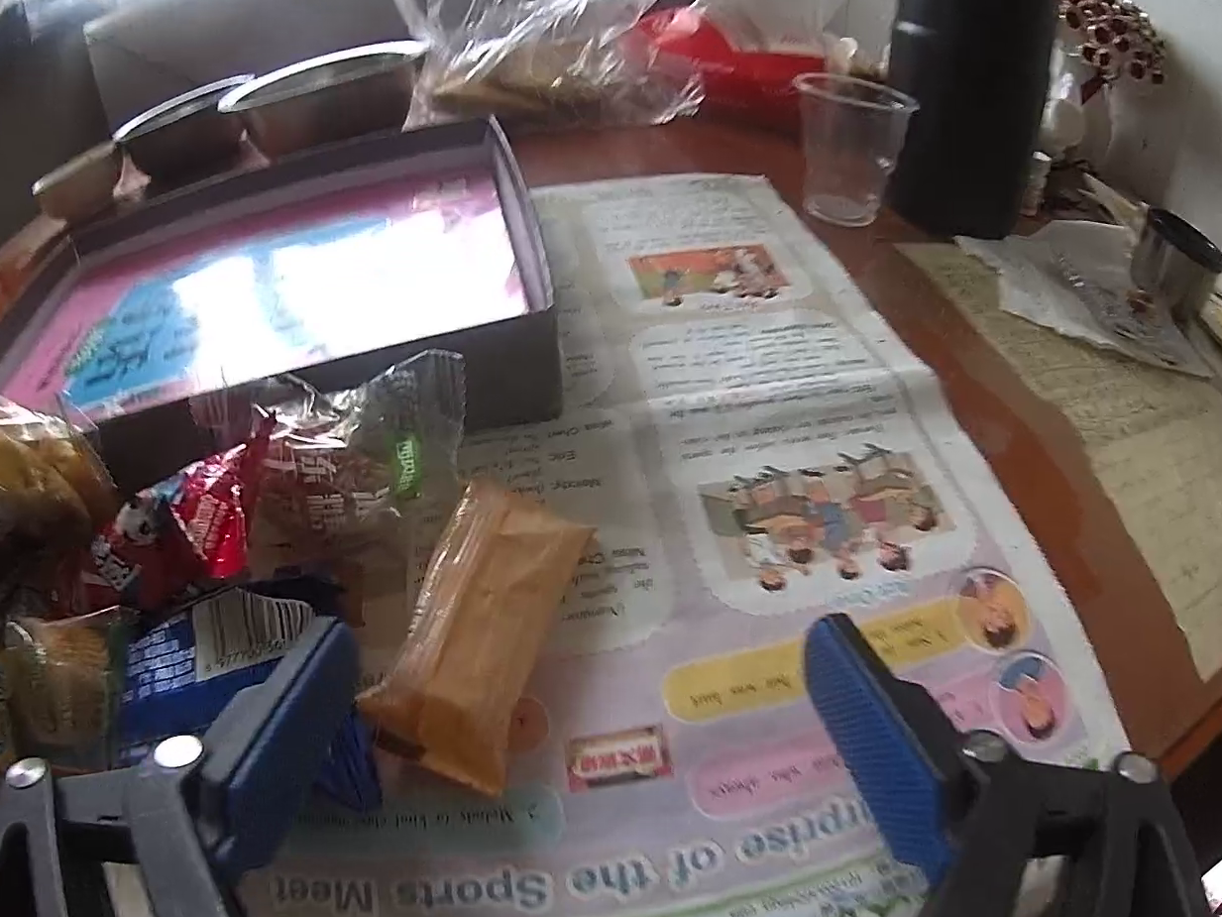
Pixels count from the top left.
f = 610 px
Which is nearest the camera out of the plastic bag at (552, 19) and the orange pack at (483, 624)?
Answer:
orange pack
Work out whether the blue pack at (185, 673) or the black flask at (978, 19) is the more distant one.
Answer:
black flask
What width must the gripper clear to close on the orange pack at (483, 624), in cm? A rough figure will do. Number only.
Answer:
3
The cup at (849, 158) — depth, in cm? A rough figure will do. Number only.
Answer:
27
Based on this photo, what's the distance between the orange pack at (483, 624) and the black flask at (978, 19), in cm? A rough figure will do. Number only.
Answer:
35
